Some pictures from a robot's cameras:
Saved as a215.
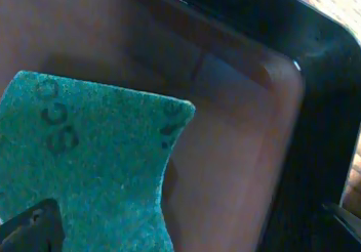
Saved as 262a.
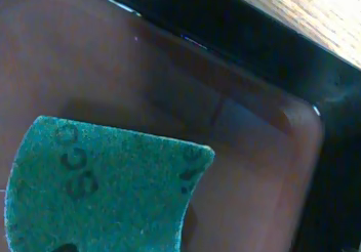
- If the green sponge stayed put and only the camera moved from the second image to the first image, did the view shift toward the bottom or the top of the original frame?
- the bottom
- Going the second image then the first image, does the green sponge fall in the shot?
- no
